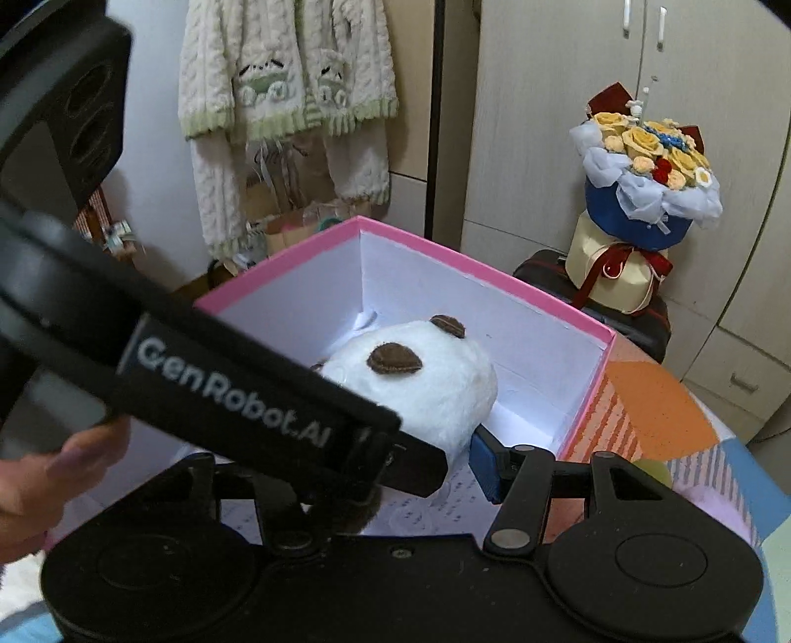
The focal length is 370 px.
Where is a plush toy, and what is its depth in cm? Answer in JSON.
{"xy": [425, 386], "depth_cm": 12.0}
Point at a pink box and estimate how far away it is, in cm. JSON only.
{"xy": [537, 296], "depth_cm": 20.8}
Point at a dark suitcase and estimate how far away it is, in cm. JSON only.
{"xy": [639, 331], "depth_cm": 58.3}
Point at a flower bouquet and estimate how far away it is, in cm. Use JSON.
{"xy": [648, 168], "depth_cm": 38.1}
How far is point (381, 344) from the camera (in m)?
0.130
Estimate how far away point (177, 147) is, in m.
1.039
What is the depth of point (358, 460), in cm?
7.0
